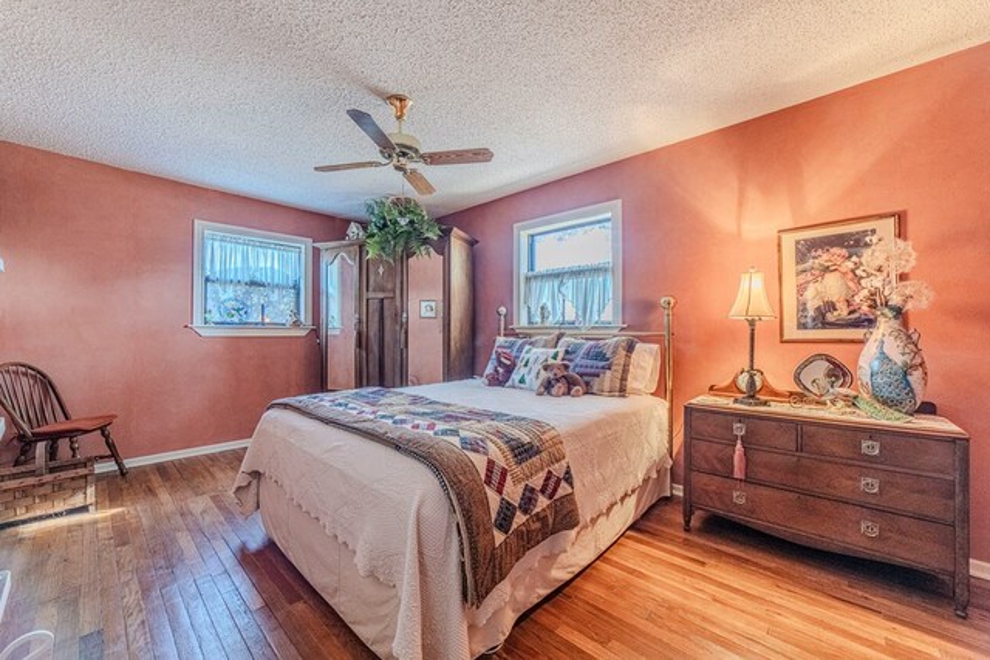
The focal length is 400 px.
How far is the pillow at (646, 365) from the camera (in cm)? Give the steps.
Opposite edges: (647, 343), (641, 395)
Real size ≈ 36.3 cm
Apparent size = √((647 − 641)² + (395 − 343)²) = 52 px
Distance = focal length × real size ÷ apparent size = 400 × 36.3 ÷ 52 = 279.2 cm
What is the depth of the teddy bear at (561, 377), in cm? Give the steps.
Opposite edges: (538, 387), (587, 387)
Real size ≈ 32.3 cm
Apparent size = 587 − 538 = 49 px
Distance = focal length × real size ÷ apparent size = 400 × 32.3 ÷ 49 = 263.7 cm
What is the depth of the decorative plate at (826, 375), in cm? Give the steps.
Opposite edges: (793, 375), (852, 375)
Real size ≈ 34.1 cm
Apparent size = 852 − 793 = 59 px
Distance = focal length × real size ÷ apparent size = 400 × 34.1 ÷ 59 = 231.2 cm
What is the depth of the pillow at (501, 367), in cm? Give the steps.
Opposite edges: (507, 349), (492, 386)
Real size ≈ 30.8 cm
Apparent size = √((507 − 492)² + (386 − 349)²) = 40 px
Distance = focal length × real size ÷ apparent size = 400 × 30.8 ÷ 40 = 308.0 cm
